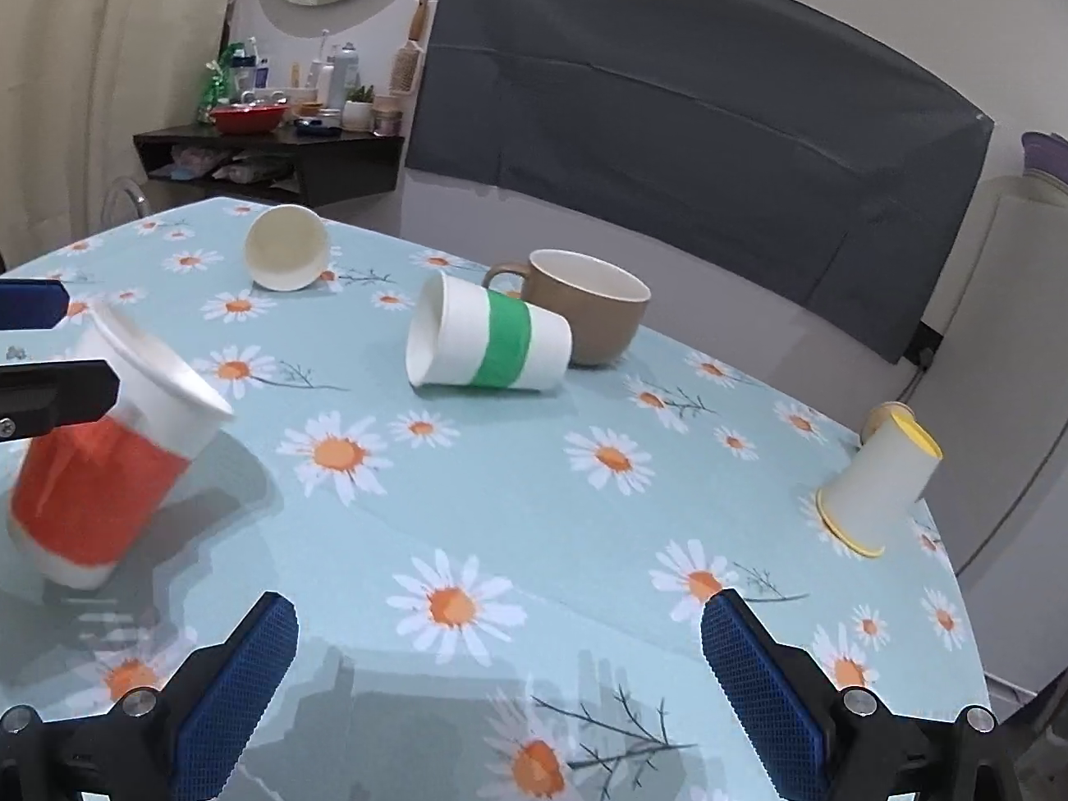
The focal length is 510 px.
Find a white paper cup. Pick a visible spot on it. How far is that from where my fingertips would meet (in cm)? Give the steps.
Where the fingertips would meet: at (495, 594), depth ≈ 12.9 cm
White paper cup: at (469, 336), depth ≈ 27.9 cm
Forward = object depth − fingertip depth = 27.9 − 12.9 = 15.0 cm
Right of the fingertips ≈ -1.4 cm
Down from the fingertips ≈ -10.3 cm
Distance = √(forward² + right² + down²) = √(15.0² + (-1.4)² + (-10.3)²) = 18.2 cm
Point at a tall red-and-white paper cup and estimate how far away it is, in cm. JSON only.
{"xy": [90, 484], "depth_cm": 12.6}
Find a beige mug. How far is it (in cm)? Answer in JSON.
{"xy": [601, 299], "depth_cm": 33.2}
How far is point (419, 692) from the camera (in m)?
0.168
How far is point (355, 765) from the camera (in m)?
0.141
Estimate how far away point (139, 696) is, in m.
0.063
